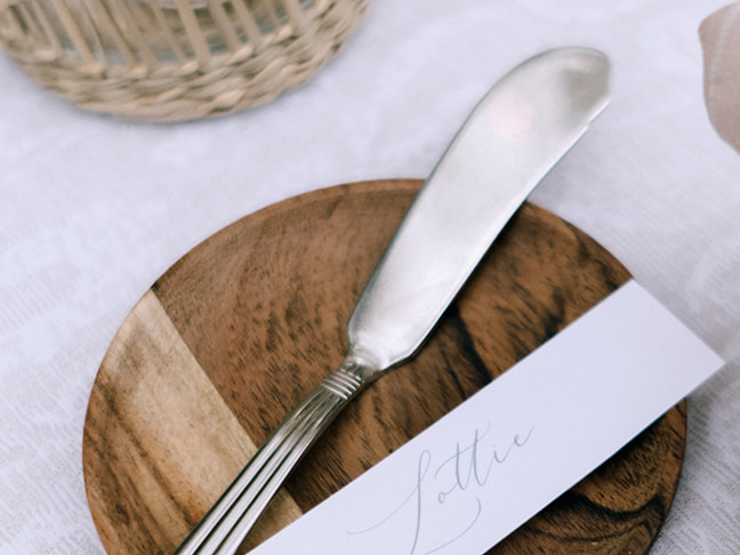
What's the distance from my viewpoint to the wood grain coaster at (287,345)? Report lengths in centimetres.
Approx. 29.2 centimetres
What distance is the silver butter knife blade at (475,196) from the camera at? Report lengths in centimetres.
Approx. 30.4 centimetres
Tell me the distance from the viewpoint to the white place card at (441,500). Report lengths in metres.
Approx. 0.273 metres
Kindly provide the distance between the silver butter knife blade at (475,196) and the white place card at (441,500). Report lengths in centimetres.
Approx. 6.0 centimetres
